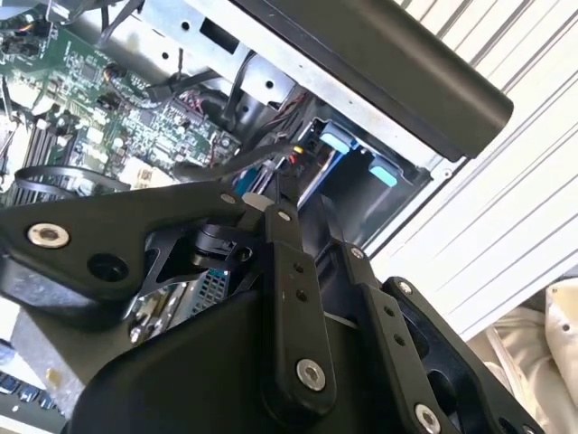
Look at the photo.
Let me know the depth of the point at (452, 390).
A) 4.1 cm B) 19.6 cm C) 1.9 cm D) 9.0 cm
D
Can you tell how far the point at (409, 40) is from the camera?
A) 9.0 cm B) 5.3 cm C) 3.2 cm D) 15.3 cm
D
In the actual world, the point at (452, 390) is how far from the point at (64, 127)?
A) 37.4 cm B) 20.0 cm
A
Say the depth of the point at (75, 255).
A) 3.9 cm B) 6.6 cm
B
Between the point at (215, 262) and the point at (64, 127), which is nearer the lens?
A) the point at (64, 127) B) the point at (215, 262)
B
